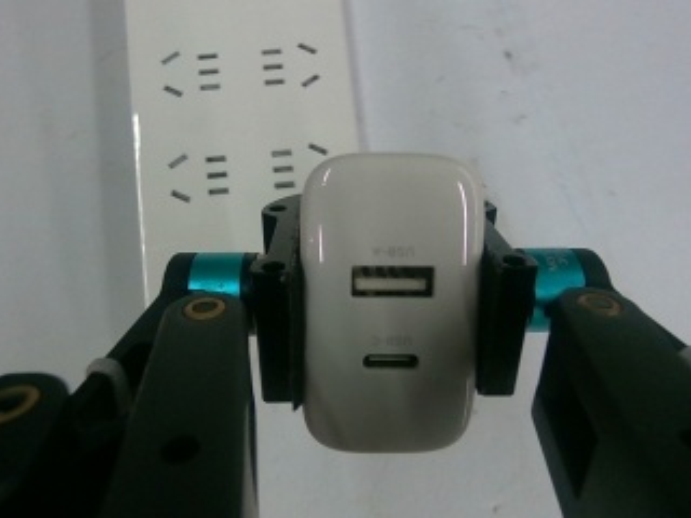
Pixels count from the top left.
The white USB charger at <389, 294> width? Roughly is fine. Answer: 0.03 m
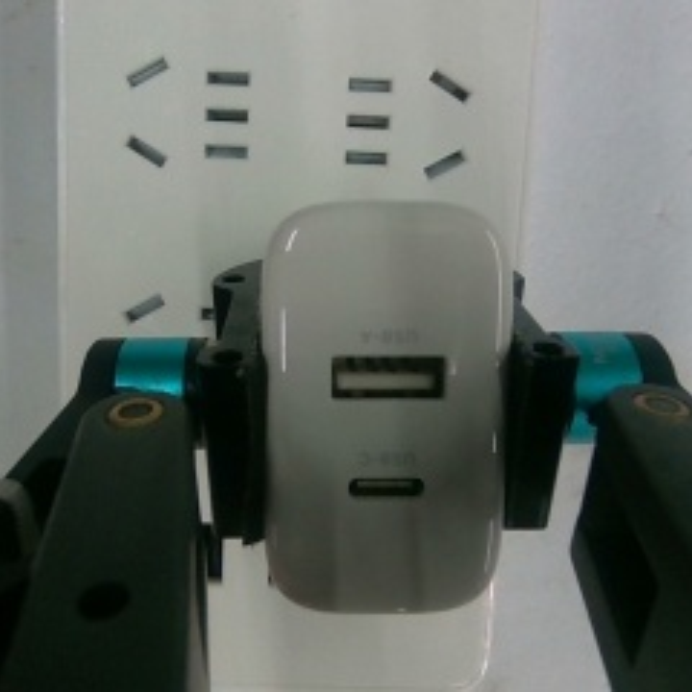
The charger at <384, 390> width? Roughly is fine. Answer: 0.03 m
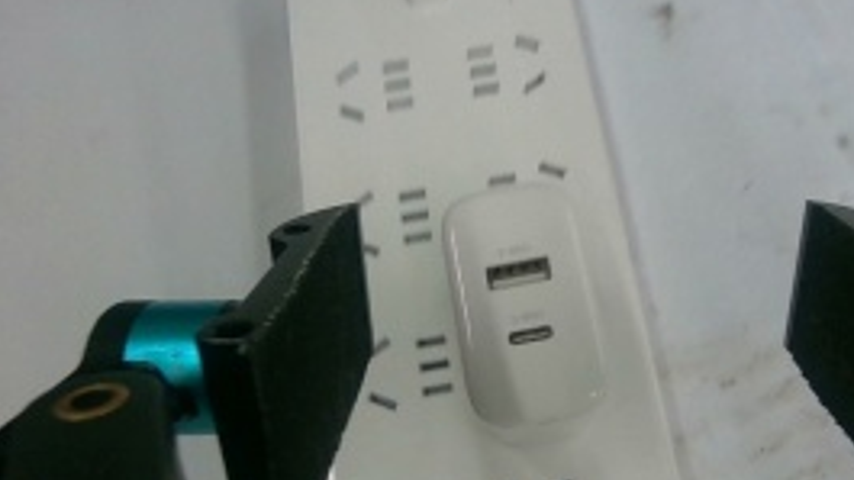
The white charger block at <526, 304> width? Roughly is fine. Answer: 0.04 m
